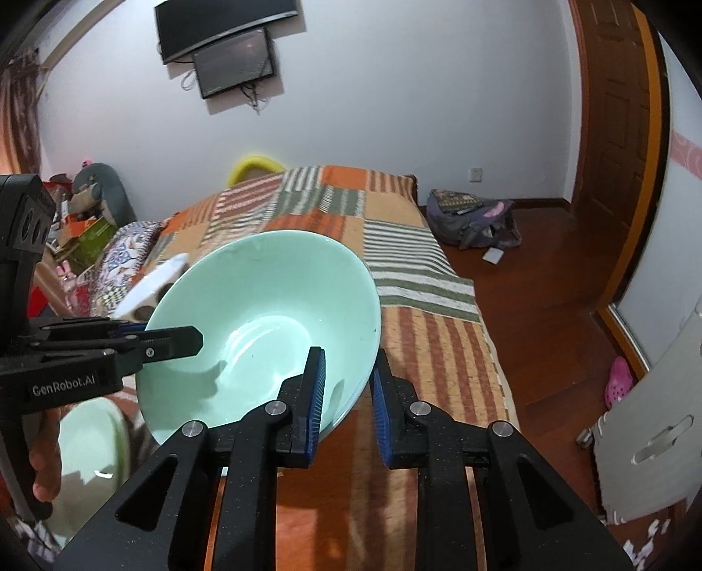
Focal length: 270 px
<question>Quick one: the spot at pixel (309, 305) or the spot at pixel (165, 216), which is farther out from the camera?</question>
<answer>The spot at pixel (165, 216) is farther.</answer>
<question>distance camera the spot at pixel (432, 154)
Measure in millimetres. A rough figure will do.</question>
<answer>Approximately 1342 mm.</answer>
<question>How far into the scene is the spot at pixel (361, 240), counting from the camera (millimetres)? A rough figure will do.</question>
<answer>Estimated at 437 mm.</answer>
